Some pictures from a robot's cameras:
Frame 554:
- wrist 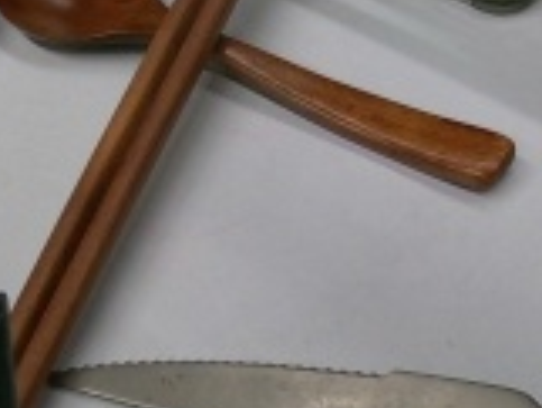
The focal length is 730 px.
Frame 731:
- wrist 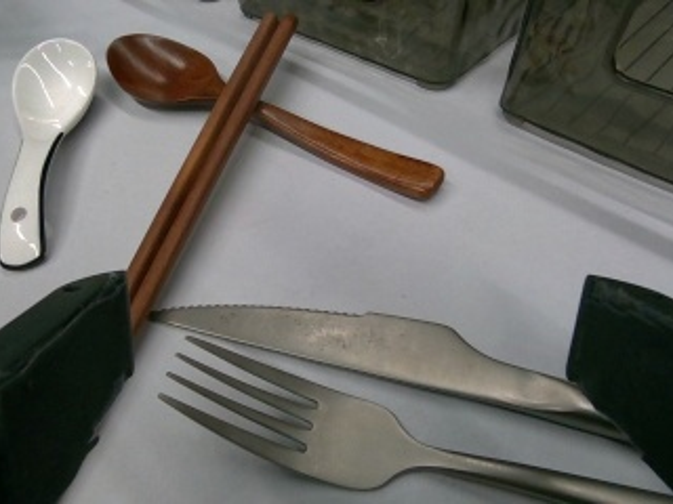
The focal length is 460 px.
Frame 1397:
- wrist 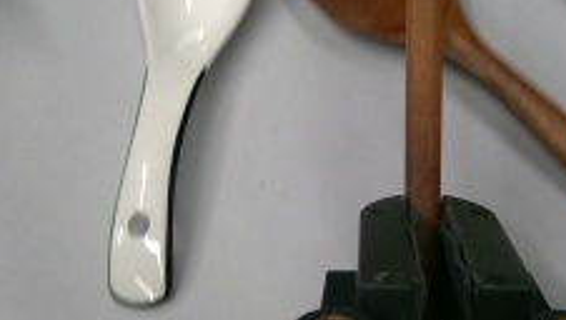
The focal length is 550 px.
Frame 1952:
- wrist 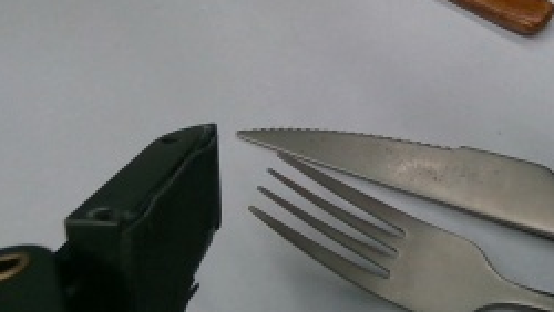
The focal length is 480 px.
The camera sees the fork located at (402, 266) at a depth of 125 mm.
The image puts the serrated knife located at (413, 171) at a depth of 138 mm.
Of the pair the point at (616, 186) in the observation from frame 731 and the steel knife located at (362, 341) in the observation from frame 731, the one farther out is the point at (616, 186) in the observation from frame 731.
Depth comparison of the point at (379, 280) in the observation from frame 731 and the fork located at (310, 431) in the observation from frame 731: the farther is the point at (379, 280) in the observation from frame 731.
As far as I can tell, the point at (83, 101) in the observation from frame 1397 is 186 mm from the camera.
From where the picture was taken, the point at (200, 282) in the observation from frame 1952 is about 139 mm away.
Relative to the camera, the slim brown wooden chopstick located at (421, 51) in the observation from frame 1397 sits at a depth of 92 mm.
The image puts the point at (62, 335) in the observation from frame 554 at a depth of 150 mm.
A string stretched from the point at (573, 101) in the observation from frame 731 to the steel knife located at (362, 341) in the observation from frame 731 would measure 119 mm.
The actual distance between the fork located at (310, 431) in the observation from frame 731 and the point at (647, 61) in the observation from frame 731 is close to 217 mm.
